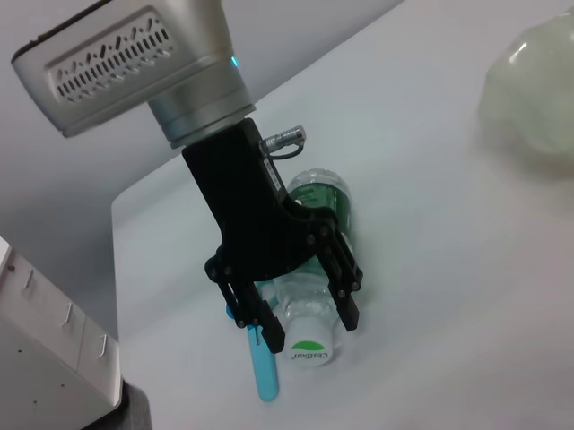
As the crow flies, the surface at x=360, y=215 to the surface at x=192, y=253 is 20 cm.
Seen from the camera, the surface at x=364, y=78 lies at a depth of 70 cm.
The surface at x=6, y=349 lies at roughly 155 cm from the camera.
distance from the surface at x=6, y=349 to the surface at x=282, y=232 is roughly 152 cm
